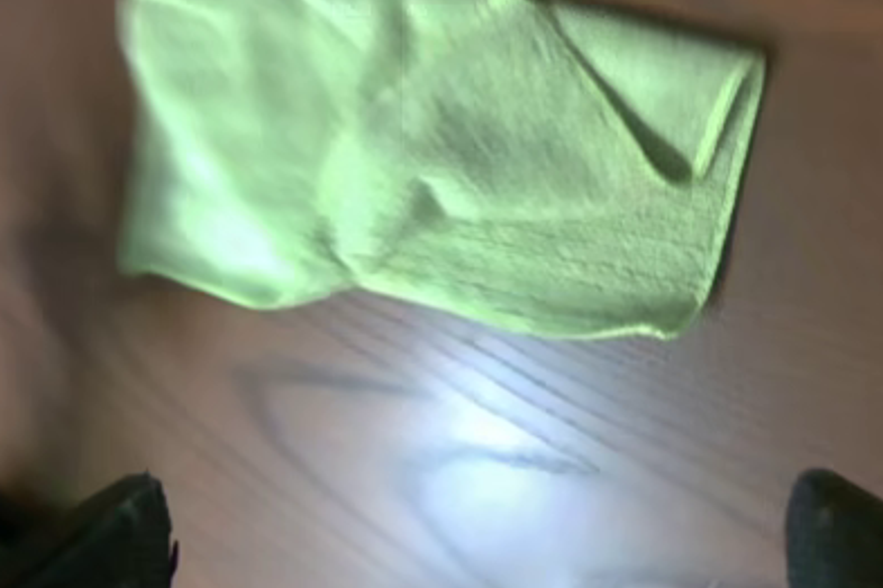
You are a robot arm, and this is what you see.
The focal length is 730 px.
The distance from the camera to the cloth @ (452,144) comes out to 30.3cm.
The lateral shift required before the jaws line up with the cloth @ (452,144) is 0.8cm left.
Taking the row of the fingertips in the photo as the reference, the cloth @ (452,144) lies above it.
